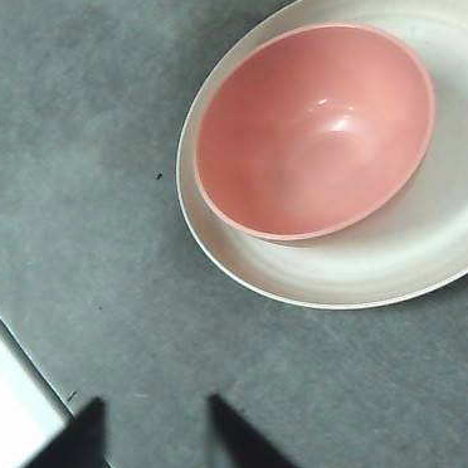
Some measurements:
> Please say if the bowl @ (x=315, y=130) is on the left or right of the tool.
right
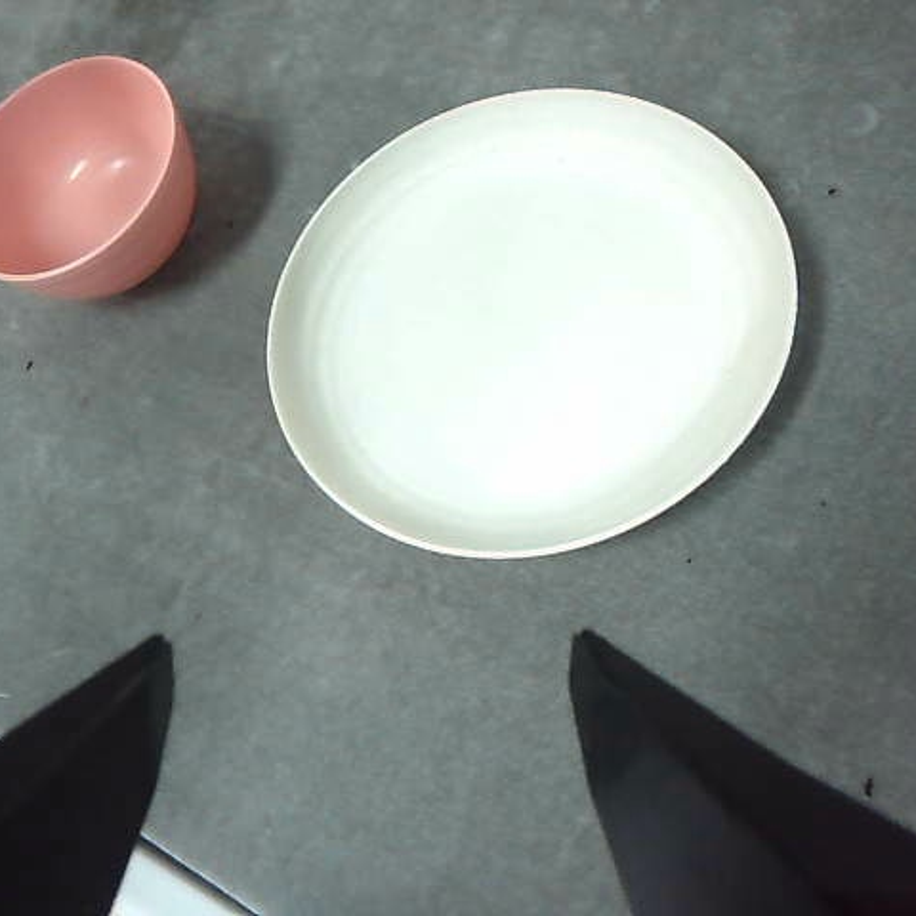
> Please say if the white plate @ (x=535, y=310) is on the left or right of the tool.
right
